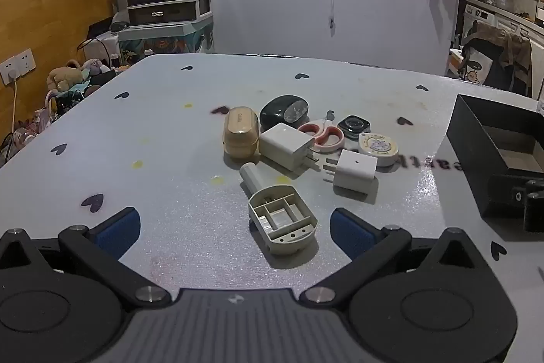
Between the beige compartment shell near (283, 218) and the dark oval case near (284, 110), the object deeper in the scene is the dark oval case.
The large white charger near (287, 145) is at a depth of 30.7 cm.
Comparing the white table near (167, 162) with the small white charger near (354, 170), the nearer to the camera is the small white charger.
The large white charger near (287, 145) is roughly 5.6 cm across.
Comparing how far the round tape measure near (378, 147) and the smartwatch near (353, 126) are from the camera, the farther is the smartwatch.
